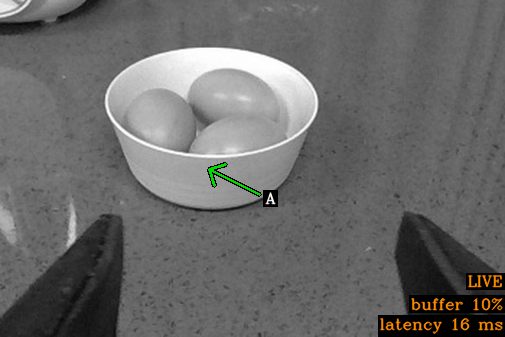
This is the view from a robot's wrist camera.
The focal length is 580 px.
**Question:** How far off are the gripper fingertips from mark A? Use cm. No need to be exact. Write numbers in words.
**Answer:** Eighteen centimetres.

